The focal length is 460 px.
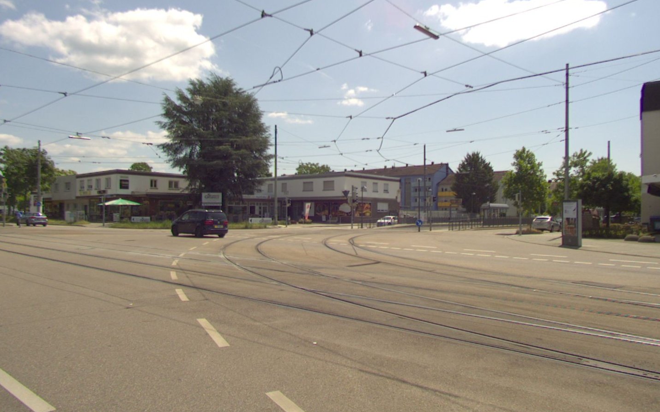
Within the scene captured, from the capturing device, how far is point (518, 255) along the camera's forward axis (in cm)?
1798

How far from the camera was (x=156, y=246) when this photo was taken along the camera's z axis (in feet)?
67.8

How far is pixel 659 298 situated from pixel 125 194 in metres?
64.5

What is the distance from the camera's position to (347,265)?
44.4 ft

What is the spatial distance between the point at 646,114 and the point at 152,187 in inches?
2444

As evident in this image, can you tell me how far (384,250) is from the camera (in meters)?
19.3

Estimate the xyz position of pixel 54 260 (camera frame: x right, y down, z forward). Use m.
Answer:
(-8.45, 1.63, 14.17)

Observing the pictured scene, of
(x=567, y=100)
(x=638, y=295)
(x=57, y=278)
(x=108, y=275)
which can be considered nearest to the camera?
(x=638, y=295)

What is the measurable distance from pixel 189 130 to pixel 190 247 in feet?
121

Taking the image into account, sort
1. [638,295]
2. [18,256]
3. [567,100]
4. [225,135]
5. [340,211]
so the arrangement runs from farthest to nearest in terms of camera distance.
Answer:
[340,211], [225,135], [567,100], [18,256], [638,295]

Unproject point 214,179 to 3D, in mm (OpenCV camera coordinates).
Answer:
(-15164, -3382, 60638)

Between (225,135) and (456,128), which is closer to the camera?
(456,128)

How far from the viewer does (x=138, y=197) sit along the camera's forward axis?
6300 centimetres

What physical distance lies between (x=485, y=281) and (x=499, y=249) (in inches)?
455

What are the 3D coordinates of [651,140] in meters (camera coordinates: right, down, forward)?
(26.93, -5.39, 38.38)

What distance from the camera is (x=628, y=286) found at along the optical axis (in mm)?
9809

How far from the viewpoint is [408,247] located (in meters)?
21.5

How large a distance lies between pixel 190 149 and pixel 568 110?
44.3 meters

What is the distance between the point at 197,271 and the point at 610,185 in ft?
90.6

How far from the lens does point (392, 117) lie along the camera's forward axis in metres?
19.5

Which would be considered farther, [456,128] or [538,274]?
[456,128]

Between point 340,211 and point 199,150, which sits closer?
point 199,150

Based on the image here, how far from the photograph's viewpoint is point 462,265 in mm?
13541
